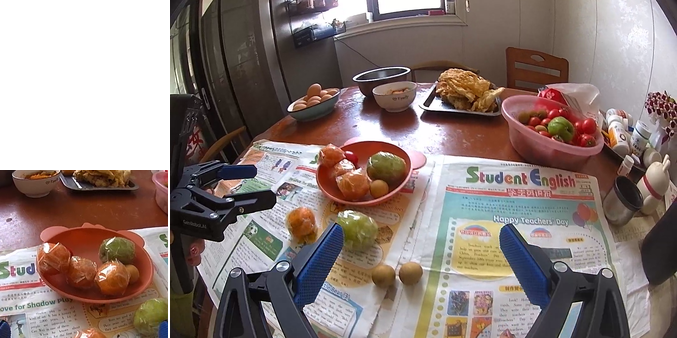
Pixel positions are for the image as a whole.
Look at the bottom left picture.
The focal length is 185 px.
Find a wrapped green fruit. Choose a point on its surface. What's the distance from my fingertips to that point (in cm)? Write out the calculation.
Where the fingertips would meet: pixel (83, 320), depth ≈ 13.1 cm
Wrapped green fruit: pixel (117, 250), depth ≈ 23.8 cm
Forward = object depth - fingertip depth = 23.8 - 13.1 = 10.7 cm
Right of the fingertips ≈ 4.5 cm
Down from the fingertips ≈ -6.3 cm
Total distance = sqrt(forward^2 + right^2 + down^2) = sqrt(10.7^2 + 4.5^2 + (-6.3)^2) = 13.2 cm
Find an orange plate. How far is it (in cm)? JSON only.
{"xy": [80, 237], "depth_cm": 28.4}
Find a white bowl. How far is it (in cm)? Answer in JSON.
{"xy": [36, 180], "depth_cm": 34.0}
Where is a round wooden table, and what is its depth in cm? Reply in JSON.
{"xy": [12, 222], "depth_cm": 32.9}
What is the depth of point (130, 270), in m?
0.235
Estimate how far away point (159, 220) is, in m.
0.378
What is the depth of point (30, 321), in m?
0.202
